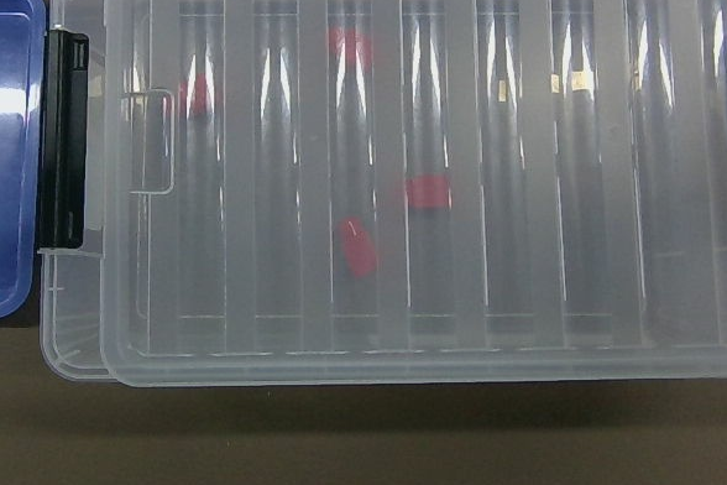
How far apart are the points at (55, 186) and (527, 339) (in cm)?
39.5
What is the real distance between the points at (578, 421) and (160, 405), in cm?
41.0
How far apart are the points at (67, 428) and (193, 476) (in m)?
0.133
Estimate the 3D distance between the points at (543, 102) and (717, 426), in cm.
39.5
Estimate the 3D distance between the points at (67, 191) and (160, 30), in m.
0.151
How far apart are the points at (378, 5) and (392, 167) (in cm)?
13.3
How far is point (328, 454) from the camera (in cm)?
82.4
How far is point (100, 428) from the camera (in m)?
0.830
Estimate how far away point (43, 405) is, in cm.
83.4
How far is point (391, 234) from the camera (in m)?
0.678
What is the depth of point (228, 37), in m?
0.694
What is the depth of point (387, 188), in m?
0.682
